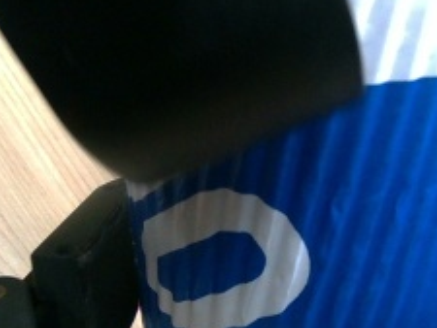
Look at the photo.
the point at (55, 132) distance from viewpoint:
20.0 centimeters.
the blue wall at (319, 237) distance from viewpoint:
5.3 centimeters.
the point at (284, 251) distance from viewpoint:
5.4 centimeters.
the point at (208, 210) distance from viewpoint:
5.5 centimeters.
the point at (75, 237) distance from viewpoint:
7.3 centimeters.
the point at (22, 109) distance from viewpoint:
19.8 centimeters.
